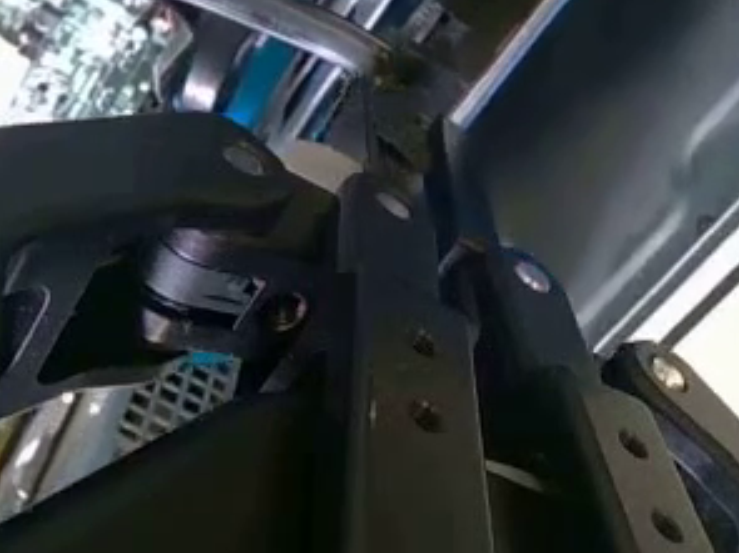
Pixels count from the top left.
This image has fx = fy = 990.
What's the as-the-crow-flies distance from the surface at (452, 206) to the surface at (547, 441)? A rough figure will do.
~5 centimeters
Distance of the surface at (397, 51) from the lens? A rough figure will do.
~16 centimeters
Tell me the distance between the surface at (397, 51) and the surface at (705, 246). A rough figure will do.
~7 centimeters
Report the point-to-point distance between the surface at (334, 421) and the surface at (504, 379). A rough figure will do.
~3 centimeters
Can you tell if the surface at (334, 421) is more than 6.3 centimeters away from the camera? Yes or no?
Yes
